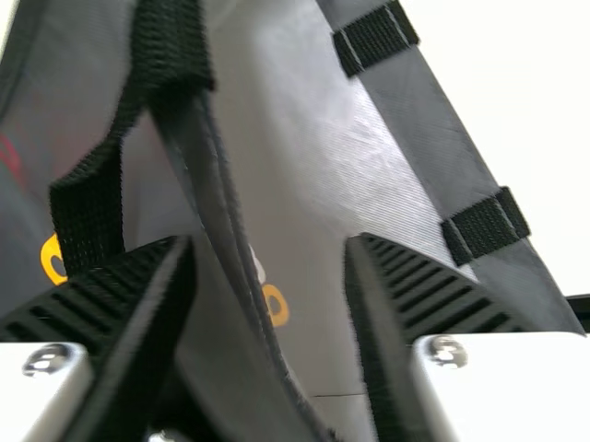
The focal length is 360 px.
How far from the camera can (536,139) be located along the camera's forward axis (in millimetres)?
431

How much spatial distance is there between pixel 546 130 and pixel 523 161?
43 millimetres

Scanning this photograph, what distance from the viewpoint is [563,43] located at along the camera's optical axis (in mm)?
396

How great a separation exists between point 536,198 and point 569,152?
2.48 inches

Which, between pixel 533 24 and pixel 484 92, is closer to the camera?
pixel 533 24

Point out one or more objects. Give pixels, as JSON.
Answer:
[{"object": "black strap handle", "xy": [93, 216]}]

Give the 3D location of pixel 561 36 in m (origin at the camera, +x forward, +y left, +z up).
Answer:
(0.395, -0.293, 0.203)

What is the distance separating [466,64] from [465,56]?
0.011 meters

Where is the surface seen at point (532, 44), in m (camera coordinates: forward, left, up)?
(0.416, -0.275, 0.205)

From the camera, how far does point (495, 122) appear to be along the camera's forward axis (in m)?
0.465

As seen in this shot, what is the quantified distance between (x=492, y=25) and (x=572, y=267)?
0.305 metres

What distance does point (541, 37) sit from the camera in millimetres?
408

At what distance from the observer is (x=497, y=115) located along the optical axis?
46.3cm

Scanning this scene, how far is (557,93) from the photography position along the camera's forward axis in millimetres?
408

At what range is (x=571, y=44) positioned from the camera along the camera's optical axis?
1.283 feet

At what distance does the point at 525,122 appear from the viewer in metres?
0.438
